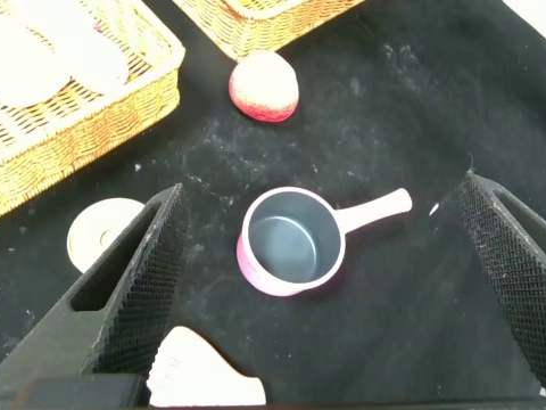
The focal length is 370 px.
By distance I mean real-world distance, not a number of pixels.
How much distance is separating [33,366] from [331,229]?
0.274 meters

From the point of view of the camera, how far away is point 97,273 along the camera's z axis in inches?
3.39

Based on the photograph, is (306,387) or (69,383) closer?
(69,383)

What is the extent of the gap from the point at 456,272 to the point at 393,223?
8.8 centimetres

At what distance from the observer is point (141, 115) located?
0.345 meters

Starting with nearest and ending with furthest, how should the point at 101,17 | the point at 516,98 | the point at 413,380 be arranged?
the point at 413,380 < the point at 101,17 < the point at 516,98

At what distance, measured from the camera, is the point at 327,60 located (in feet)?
1.539

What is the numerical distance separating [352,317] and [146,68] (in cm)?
31.6

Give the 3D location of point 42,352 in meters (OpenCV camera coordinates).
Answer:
(-0.042, 0.027, 0.070)

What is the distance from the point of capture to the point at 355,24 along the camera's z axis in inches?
20.24

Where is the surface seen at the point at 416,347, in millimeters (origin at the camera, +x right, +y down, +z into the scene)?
(138, 137, 343)

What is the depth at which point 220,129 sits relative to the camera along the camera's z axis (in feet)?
1.273

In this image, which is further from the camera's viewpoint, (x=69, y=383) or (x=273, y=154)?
(x=273, y=154)

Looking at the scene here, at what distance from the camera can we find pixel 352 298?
34.8 cm

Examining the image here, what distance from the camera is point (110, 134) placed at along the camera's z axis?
33.3 centimetres

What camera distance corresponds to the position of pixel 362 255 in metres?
0.369

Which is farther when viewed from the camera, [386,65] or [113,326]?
[386,65]

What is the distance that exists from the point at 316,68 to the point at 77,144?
0.289m

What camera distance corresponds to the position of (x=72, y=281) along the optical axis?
29.8 centimetres

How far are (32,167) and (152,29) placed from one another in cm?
15.9

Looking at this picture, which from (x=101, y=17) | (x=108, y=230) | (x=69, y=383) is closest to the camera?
(x=69, y=383)

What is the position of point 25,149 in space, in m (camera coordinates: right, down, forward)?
(-0.173, -0.039, 0.267)

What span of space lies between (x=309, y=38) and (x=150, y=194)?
0.297 m
